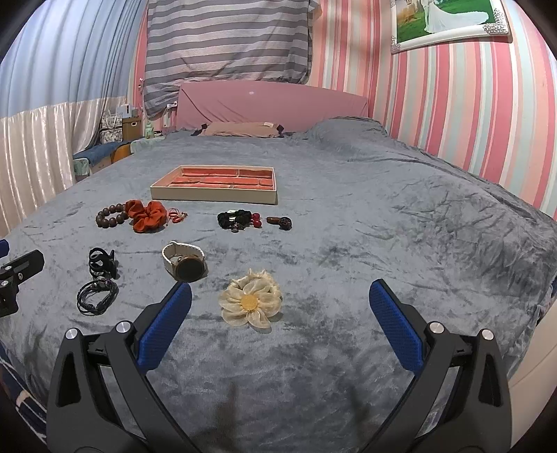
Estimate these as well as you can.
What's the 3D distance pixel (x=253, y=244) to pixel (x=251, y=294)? About 5.4 inches
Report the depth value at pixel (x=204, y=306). About 9.5 inches
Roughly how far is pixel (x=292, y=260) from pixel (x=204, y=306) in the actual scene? About 6.3 inches
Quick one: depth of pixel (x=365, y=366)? About 7.2 inches
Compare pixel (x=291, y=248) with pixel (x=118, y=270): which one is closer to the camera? Pixel (x=118, y=270)
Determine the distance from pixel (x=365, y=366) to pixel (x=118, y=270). About 14.5 inches
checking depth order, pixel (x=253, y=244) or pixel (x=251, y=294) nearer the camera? Pixel (x=251, y=294)
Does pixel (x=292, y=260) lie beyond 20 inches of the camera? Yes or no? No
